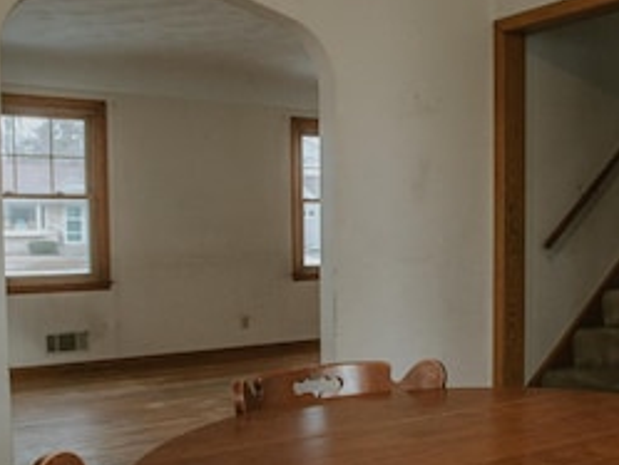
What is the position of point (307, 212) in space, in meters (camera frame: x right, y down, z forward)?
(0.02, -0.18, 8.12)

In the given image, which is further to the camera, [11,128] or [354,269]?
[11,128]

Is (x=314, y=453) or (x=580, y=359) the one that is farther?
(x=580, y=359)

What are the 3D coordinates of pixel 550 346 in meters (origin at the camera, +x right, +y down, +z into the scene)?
(1.38, 0.66, 4.29)

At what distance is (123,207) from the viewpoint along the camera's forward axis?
288 inches

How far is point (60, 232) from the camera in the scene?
727 cm

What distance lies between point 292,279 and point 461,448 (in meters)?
6.52

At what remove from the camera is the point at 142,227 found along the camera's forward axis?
24.3 feet

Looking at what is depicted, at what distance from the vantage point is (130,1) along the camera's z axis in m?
5.25

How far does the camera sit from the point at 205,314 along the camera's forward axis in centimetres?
765

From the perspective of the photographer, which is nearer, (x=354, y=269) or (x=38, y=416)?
(x=354, y=269)

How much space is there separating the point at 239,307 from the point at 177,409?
7.23 ft

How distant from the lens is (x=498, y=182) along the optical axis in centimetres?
399

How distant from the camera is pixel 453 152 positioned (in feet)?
12.8

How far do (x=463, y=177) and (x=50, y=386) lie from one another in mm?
4214

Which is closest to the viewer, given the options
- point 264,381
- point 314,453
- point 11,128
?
point 314,453

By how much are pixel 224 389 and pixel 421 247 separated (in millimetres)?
3002

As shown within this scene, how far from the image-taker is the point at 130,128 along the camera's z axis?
24.1 ft

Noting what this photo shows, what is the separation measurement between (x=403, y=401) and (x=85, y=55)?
18.9 feet

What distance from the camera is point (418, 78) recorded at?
3835 millimetres

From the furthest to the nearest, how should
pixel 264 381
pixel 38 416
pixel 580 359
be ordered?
pixel 38 416 > pixel 580 359 > pixel 264 381

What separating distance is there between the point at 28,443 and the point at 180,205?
10.0ft

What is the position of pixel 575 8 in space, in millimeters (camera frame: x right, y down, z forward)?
(1221, -1025, 3503)
